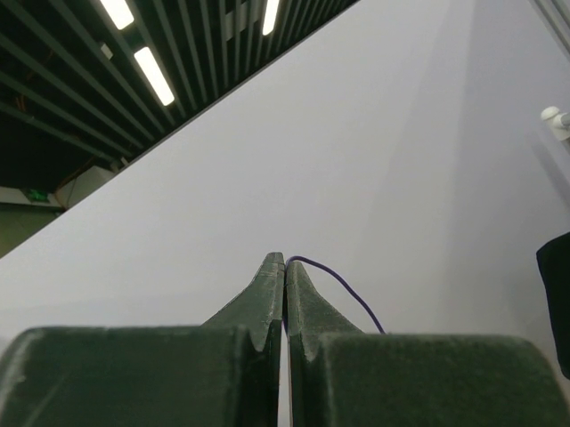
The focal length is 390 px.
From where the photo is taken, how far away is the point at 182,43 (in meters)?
2.84

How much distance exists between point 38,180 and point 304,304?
132.68 inches

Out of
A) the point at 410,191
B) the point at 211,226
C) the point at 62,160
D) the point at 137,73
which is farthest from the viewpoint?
the point at 62,160

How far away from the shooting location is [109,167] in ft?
11.02

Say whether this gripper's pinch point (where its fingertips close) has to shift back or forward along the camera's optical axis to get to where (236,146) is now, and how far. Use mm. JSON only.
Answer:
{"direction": "forward", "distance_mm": 532}

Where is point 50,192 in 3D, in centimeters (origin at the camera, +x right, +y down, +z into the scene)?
(-190.5, -17.0, 311.2)

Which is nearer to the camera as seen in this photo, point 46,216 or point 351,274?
point 351,274

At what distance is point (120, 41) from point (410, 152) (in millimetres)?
2304

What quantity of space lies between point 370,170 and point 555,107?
35.6 cm

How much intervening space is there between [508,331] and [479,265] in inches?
5.75

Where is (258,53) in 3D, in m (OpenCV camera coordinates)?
(-0.244, -1.482, 3.573)

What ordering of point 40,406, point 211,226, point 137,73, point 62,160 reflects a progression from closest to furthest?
point 40,406 < point 211,226 < point 137,73 < point 62,160

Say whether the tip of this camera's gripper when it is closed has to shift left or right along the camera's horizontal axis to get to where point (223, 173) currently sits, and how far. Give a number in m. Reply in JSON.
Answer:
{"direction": "left", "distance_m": 0.108}

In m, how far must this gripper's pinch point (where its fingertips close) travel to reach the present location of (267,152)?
0.56

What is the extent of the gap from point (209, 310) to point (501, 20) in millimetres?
794

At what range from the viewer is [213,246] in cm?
67.3

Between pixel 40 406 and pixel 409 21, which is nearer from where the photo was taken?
pixel 40 406

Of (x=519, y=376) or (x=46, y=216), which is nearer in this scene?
(x=519, y=376)

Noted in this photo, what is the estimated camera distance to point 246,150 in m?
0.68

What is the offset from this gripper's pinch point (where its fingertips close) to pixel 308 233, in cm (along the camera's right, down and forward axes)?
(4.2, 1.6, 54.7)

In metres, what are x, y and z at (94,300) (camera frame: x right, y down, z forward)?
(-0.320, 0.146, 0.644)

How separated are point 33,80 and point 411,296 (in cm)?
248.5

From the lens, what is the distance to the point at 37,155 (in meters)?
2.70

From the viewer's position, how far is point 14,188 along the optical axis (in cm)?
274.6

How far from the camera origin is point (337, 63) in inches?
27.87

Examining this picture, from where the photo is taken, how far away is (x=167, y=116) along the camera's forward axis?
11.229 feet

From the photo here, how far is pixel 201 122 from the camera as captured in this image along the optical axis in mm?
674
